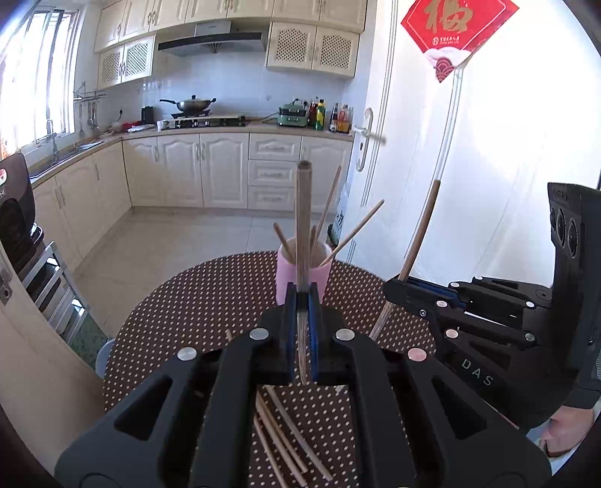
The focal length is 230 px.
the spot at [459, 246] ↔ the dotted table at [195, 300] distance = 53.0 centimetres.
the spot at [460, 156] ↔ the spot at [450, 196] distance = 9.5 centimetres.
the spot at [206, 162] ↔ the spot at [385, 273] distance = 157.0 centimetres.
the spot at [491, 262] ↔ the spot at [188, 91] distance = 242.6 centimetres.
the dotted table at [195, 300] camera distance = 35.5 centimetres.
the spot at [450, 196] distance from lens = 43.9 centimetres.
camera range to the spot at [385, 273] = 69.5 centimetres.
